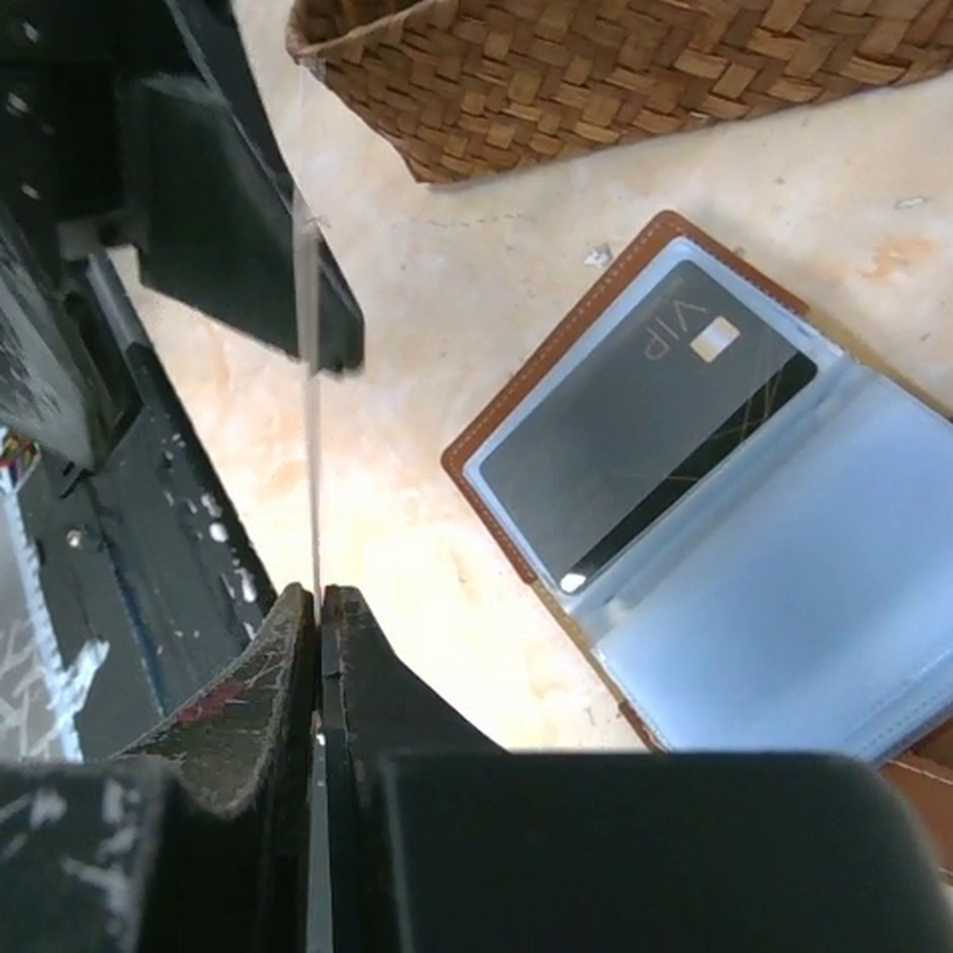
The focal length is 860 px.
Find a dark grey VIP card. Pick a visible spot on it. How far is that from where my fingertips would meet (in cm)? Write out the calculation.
Where the fingertips would meet: at (327, 601), depth ≈ 14.9 cm
Dark grey VIP card: at (691, 372), depth ≈ 22.6 cm
Ahead = object depth − fingertip depth = 22.6 − 14.9 = 7.7 cm
Right of the fingertips ≈ 9.4 cm
Down from the fingertips ≈ -5.0 cm
Total distance = √(ahead² + right² + down²) = √(7.7² + 9.4² + (-5.0)²) = 13.1 cm
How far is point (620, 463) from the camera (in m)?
0.234
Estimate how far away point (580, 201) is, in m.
0.282
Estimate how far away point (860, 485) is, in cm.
19.0
